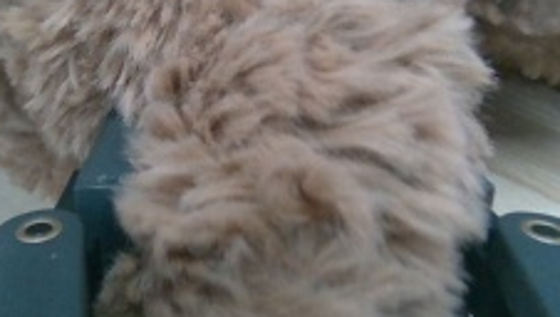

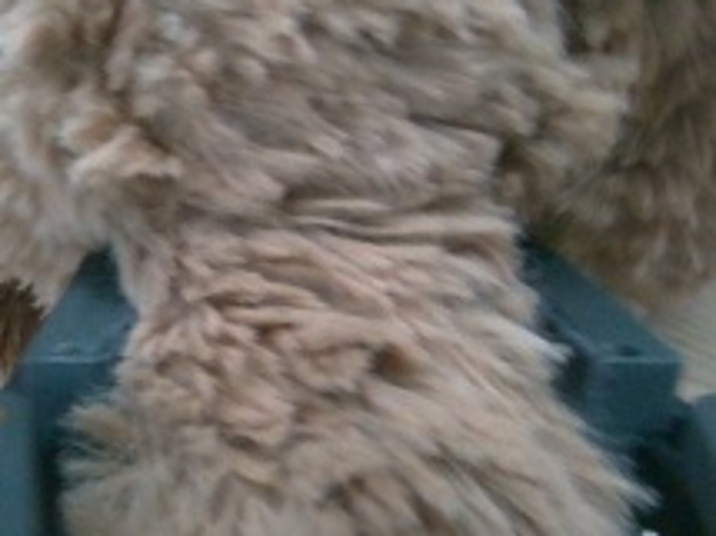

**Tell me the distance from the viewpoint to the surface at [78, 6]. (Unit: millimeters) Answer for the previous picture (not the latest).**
around 79 mm

